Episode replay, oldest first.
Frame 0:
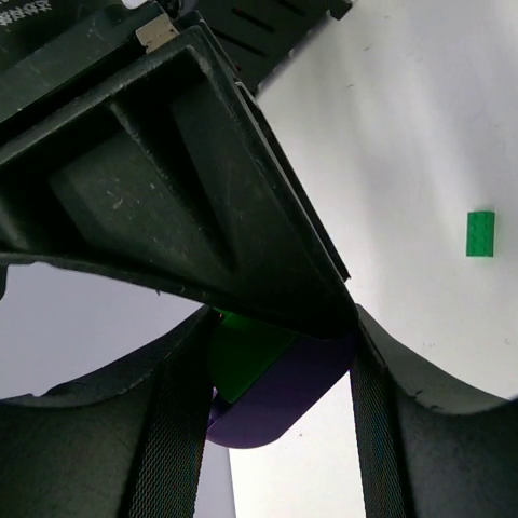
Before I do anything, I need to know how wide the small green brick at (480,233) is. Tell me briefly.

I'd estimate 0.7 in.

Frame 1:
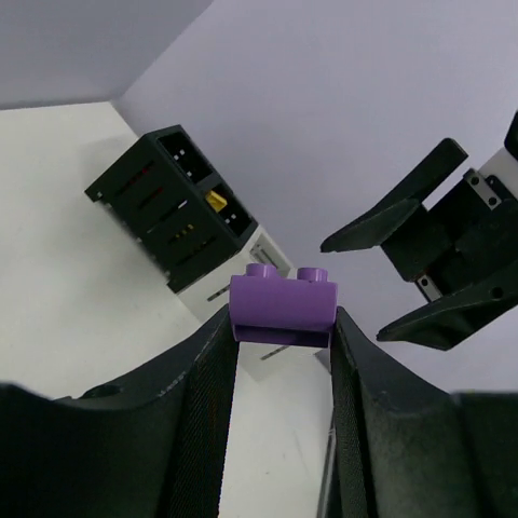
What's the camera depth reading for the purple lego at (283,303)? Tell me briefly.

Depth: 4.9 in.

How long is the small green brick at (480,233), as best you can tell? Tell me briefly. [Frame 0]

1.2 in or so.

